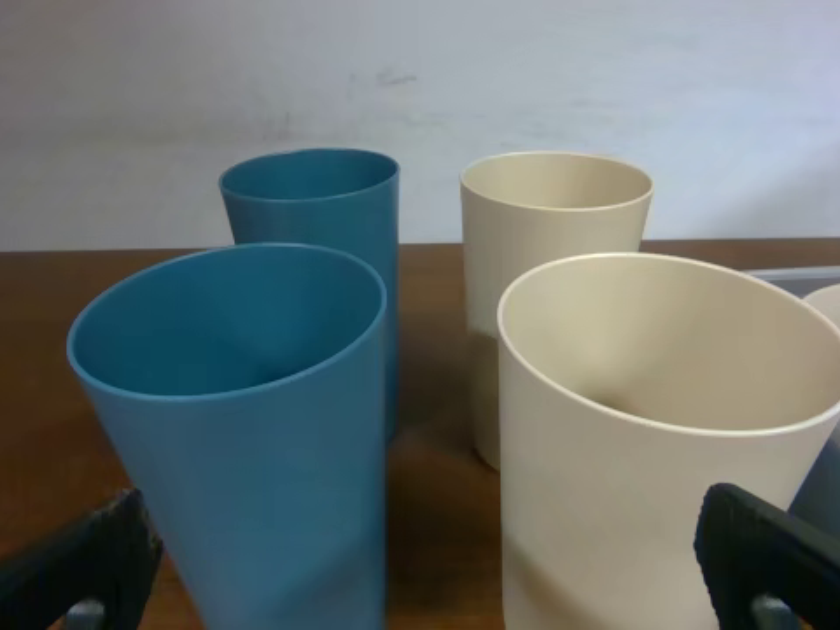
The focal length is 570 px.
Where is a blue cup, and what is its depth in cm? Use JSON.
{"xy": [226, 349], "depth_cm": 20.9}
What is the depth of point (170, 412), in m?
0.128
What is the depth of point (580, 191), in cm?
30.1
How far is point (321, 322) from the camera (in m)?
0.203
